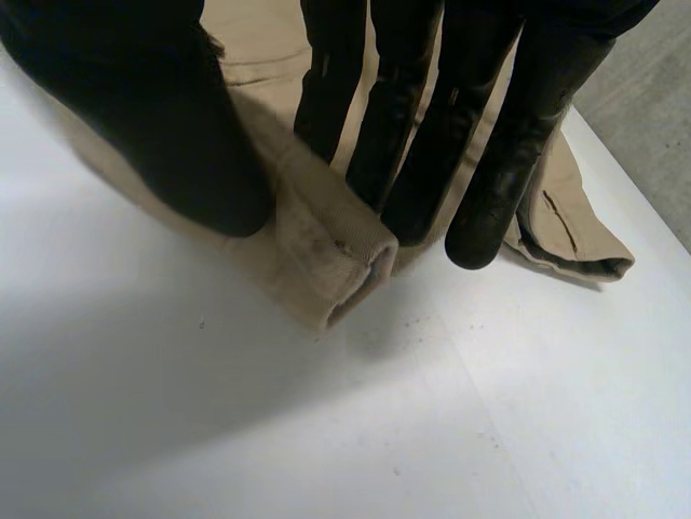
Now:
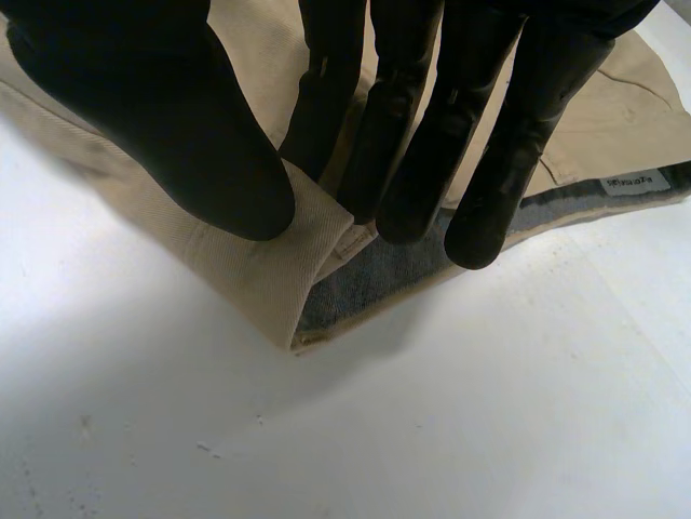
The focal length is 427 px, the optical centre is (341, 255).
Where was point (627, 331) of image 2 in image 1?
[483, 442]
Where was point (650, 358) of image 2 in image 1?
[506, 483]
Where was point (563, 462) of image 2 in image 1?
out of view
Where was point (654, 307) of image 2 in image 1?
[524, 414]
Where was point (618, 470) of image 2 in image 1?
out of view
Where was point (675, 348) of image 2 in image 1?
[540, 472]
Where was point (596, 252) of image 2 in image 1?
[463, 333]
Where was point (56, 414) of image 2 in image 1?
out of view
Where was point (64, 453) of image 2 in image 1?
out of view
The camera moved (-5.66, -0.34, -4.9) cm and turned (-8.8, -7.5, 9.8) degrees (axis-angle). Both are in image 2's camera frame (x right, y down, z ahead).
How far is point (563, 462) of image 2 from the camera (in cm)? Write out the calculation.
In image 1: out of view, so can't triangulate
Estimated depth ≈ 15.5 cm
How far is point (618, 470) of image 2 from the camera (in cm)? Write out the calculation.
In image 1: out of view, so can't triangulate
Estimated depth ≈ 16.2 cm
